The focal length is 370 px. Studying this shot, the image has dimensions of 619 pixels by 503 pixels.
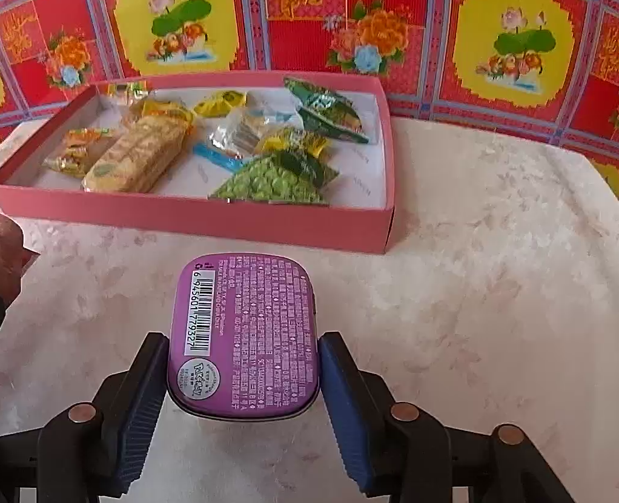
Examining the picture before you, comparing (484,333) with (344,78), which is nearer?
(484,333)

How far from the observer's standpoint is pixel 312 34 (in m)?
0.268

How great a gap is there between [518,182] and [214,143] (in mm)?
224

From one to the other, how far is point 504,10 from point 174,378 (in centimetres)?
32.9

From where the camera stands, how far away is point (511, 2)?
0.709 ft

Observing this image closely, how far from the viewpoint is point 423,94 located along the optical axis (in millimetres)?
296

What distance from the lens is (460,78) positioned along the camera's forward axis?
10.97 inches

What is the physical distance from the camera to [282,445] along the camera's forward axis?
0.132m

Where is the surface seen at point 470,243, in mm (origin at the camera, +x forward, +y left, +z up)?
(207, -96, 5)

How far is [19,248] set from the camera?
123 mm

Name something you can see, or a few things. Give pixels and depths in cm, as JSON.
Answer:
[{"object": "pale floral cloth", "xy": [487, 293], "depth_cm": 18.3}, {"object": "purple flat tin", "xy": [243, 330], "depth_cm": 11.3}, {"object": "pink box", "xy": [197, 220], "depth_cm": 19.3}]

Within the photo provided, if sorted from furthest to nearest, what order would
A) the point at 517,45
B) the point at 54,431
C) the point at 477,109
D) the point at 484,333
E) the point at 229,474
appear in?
the point at 477,109
the point at 517,45
the point at 484,333
the point at 229,474
the point at 54,431

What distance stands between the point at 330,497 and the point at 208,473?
0.156 feet

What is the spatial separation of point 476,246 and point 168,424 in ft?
0.612

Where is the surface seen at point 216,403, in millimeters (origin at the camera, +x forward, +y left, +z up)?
(98, 25, -44)

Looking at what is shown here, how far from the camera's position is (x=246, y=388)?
10.2cm

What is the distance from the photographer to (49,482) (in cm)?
4.6

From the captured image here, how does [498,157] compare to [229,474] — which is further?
[498,157]
